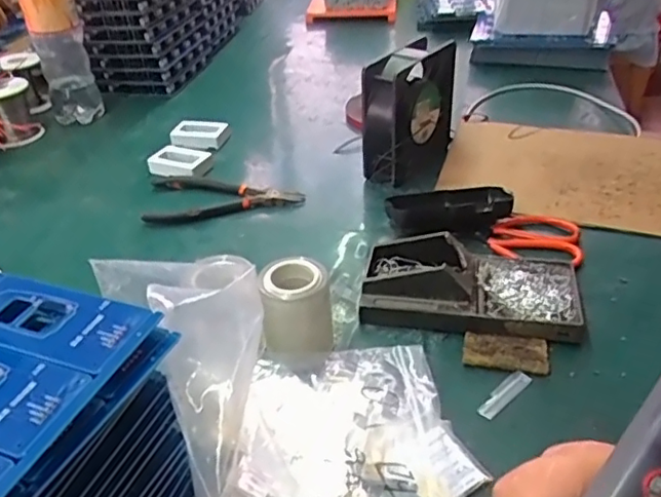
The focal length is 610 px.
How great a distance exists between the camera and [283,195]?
1.975 feet

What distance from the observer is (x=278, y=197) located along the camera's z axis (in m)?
0.601

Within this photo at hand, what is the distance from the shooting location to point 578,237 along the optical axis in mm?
523

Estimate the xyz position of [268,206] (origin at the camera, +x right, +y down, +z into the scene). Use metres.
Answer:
(-0.061, -0.041, 0.599)

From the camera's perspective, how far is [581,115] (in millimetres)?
744

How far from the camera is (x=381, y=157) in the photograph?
0.617 m

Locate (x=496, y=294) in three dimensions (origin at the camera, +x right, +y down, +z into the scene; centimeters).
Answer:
(12.7, 3.5, 46.7)

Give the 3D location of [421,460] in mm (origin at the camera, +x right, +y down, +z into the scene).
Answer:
(52, 122, 351)

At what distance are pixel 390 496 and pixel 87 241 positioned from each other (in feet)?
1.243

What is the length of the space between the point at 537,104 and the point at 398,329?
491 millimetres

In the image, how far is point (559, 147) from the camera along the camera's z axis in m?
0.627

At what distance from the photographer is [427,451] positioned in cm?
35.6

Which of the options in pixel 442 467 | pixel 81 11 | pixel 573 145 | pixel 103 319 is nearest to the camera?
pixel 103 319

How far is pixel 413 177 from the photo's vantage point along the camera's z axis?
638 mm

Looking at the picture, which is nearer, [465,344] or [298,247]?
[465,344]

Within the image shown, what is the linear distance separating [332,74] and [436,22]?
271mm

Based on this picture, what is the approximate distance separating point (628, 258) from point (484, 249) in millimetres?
116

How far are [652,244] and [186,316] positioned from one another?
0.406 metres

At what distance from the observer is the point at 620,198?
0.560 m

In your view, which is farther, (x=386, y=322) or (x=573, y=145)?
(x=573, y=145)

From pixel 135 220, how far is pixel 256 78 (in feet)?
1.362

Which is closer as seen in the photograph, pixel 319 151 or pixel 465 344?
pixel 465 344

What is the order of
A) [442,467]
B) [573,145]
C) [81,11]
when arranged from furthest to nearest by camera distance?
[81,11] > [573,145] > [442,467]
